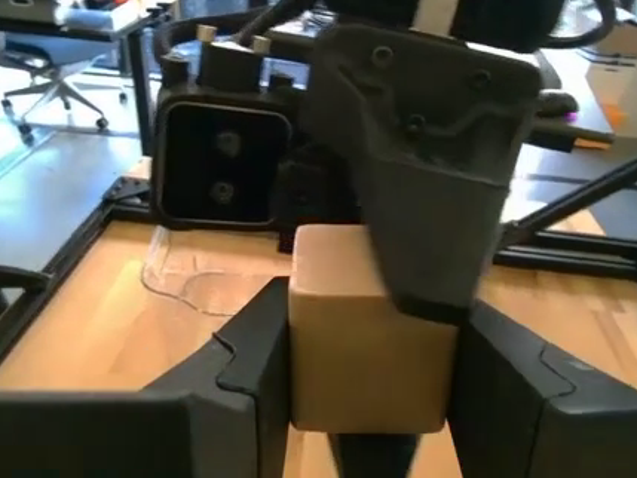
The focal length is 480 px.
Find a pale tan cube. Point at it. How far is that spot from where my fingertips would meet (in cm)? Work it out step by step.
Where the fingertips would meet: at (369, 302), depth ≈ 11.0 cm
Pale tan cube: at (368, 346), depth ≈ 8.5 cm
Ahead = object depth − fingertip depth = 8.5 − 11.0 = -2.5 cm
Right of the fingertips ≈ -0.2 cm
Down from the fingertips ≈ 0.4 cm
Distance = √(ahead² + right² + down²) = √((-2.5)² + (-0.2)² + 0.4²) = 2.5 cm
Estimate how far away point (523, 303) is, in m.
0.589
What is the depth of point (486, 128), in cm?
13.3
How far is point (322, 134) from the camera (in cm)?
14.3
